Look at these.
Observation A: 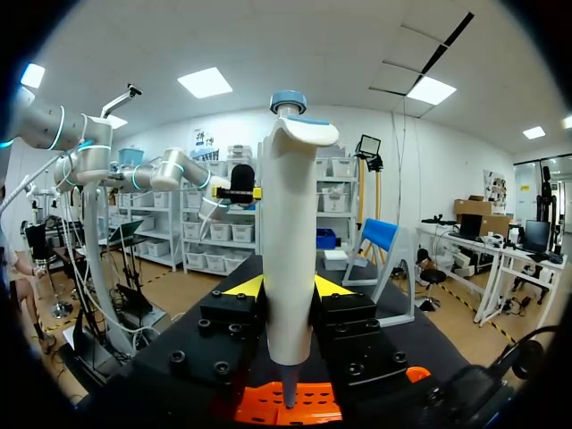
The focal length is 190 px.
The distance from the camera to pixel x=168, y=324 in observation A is ninety-two centimetres.
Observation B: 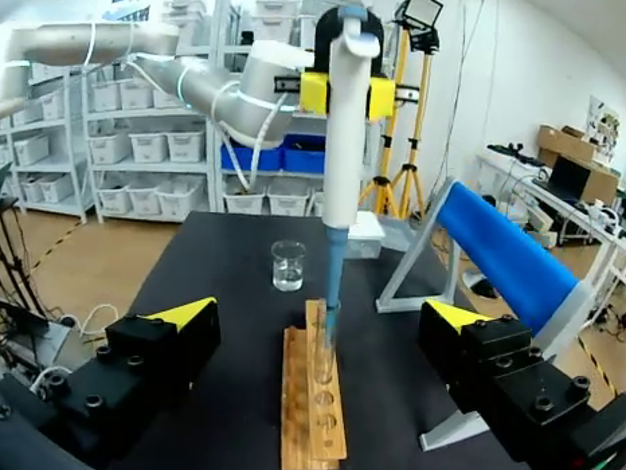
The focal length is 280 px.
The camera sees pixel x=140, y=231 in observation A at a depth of two hundred fifty centimetres.
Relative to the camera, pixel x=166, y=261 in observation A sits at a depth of two hundred forty-five centimetres.
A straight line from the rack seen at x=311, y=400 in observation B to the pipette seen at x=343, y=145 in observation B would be twenty-seven centimetres long.
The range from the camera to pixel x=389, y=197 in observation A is two hundred fifty-eight centimetres.
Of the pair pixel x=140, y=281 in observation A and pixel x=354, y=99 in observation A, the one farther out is pixel x=354, y=99 in observation A.
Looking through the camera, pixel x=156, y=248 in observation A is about two hundred fifty-two centimetres away.
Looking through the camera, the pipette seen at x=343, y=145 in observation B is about sixteen centimetres away.
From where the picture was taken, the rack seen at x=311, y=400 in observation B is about twenty-eight centimetres away.
